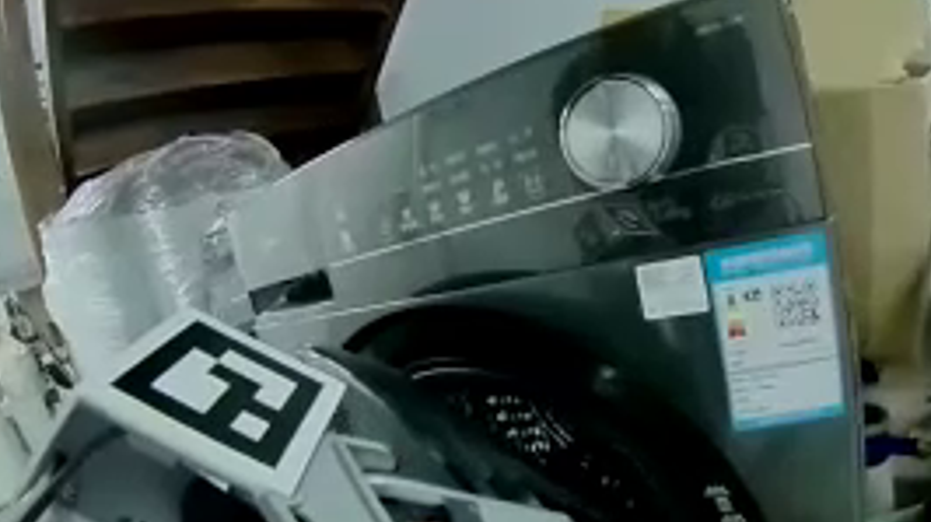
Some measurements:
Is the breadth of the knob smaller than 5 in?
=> yes
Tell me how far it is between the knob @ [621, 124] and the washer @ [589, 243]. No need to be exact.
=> Estimated: 3 in.
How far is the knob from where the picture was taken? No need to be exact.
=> Somewhere near 11 in.
